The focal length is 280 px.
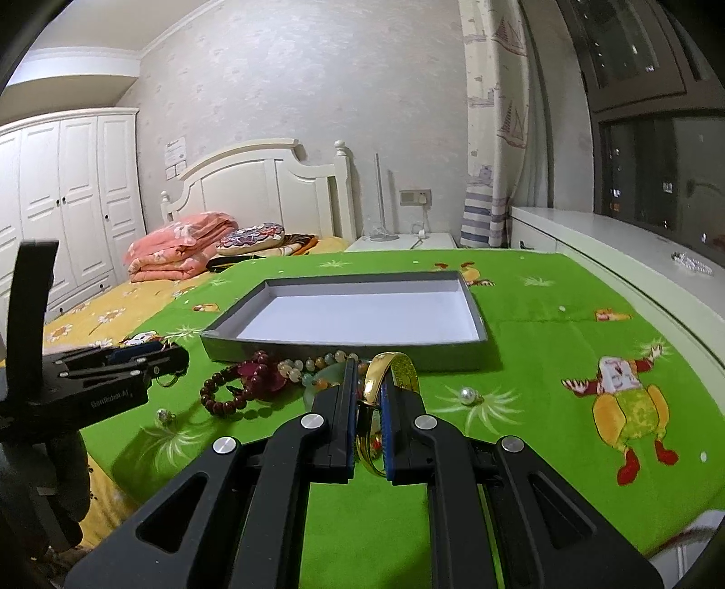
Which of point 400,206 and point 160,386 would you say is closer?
point 160,386

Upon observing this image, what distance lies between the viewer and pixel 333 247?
1.399 m

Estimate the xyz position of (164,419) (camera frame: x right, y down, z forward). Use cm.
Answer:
(-18.1, 10.8, 18.8)

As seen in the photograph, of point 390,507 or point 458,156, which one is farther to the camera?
point 458,156

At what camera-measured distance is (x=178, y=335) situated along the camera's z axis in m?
0.339

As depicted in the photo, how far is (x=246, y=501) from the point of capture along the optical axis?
0.173ft

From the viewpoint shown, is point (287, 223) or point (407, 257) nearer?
point (407, 257)

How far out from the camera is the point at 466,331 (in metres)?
0.282

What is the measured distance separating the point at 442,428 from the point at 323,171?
62.22 inches

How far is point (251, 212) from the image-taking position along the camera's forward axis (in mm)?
1623

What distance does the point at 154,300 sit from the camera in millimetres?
1026

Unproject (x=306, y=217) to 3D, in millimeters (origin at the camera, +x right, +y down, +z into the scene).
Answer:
(-338, -484, 1572)

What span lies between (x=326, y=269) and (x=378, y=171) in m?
1.096

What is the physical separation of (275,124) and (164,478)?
1.782 meters

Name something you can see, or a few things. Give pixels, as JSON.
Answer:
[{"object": "gold bangle", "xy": [393, 367]}]

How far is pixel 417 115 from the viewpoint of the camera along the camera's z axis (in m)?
1.239

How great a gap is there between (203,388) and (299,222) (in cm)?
149.5

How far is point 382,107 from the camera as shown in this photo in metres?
1.257
